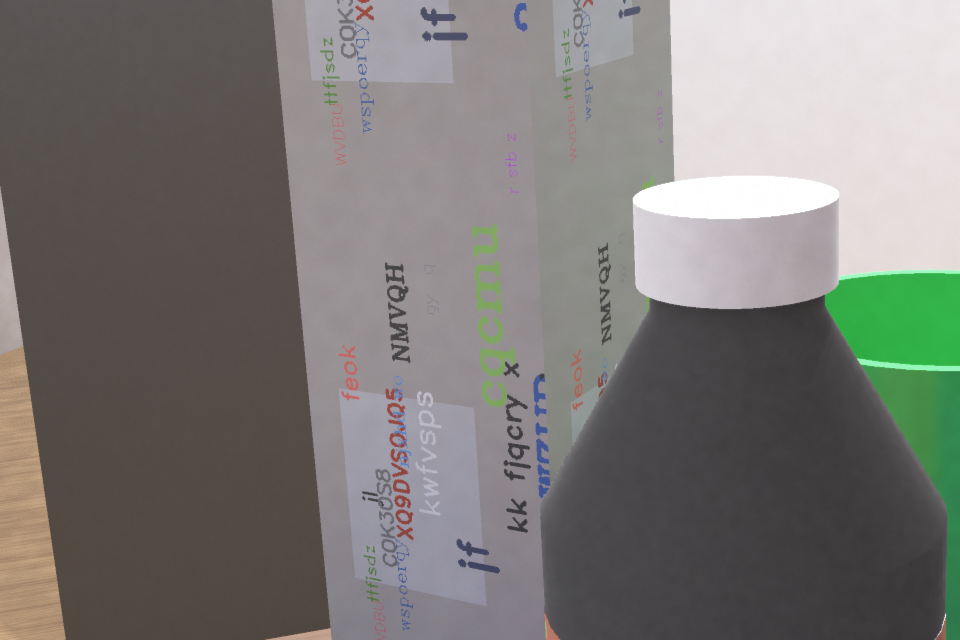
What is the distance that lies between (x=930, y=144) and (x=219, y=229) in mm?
1409

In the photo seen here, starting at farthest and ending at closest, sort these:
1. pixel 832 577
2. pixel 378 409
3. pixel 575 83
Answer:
pixel 378 409 > pixel 575 83 > pixel 832 577

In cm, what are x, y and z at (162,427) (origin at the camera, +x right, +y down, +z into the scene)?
(-39.4, 13.3, 196.0)

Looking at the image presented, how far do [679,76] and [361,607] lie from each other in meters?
2.666

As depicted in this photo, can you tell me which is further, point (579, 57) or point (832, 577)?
point (579, 57)

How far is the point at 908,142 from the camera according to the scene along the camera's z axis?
9.143ft

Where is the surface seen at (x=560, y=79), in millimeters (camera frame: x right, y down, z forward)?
(17, -50, 332)

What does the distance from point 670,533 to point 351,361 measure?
0.156 metres

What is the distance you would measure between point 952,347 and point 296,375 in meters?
1.656

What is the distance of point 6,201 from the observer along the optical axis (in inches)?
72.54

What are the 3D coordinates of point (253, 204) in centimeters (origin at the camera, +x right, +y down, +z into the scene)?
(-27.5, -14.0, 192.0)

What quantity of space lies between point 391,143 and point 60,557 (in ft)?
5.688

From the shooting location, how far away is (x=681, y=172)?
3017mm

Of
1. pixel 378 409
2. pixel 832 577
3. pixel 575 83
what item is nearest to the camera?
pixel 832 577

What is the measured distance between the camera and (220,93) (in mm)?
1876

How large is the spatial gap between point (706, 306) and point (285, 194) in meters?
1.732

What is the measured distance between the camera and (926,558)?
0.744 feet

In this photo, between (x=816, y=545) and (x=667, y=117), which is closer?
(x=816, y=545)

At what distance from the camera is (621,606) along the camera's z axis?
0.225 metres

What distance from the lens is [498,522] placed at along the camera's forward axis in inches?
13.99

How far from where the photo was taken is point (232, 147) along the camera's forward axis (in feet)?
6.220

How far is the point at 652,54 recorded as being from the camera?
0.369m
